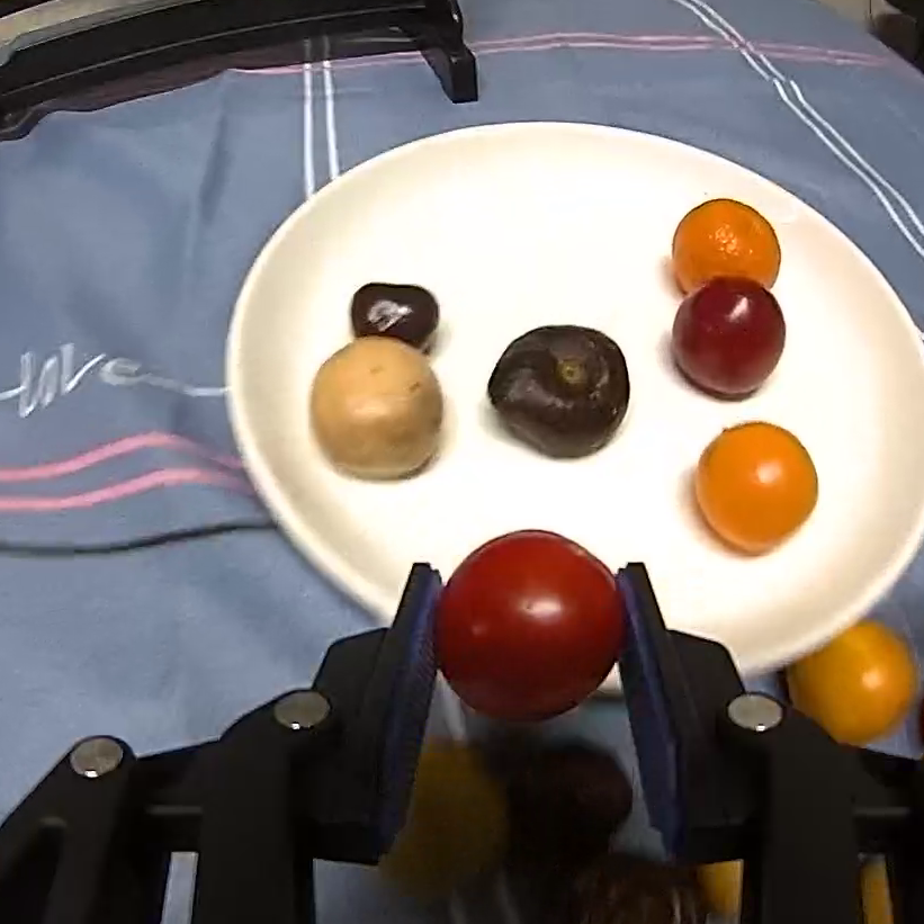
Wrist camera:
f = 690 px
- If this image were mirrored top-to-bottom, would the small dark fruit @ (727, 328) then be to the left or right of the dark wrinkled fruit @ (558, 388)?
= right
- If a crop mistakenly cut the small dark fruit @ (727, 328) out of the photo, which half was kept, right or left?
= left
